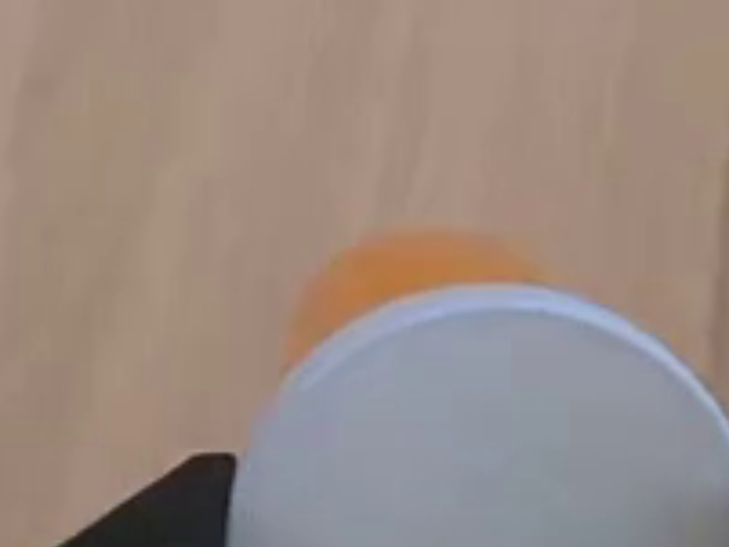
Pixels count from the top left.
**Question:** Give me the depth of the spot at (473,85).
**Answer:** 24.9 cm

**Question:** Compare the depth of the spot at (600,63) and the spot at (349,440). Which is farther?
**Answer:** The spot at (600,63)

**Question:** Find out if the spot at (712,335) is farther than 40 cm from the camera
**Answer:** No

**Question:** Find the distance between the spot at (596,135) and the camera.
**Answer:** 24.5 cm

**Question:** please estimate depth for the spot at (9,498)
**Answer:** 25.2 cm

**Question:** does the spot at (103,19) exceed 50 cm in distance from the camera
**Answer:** No

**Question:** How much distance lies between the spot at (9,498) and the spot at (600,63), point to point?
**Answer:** 15.6 cm

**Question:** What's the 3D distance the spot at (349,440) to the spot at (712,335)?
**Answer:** 16.3 cm

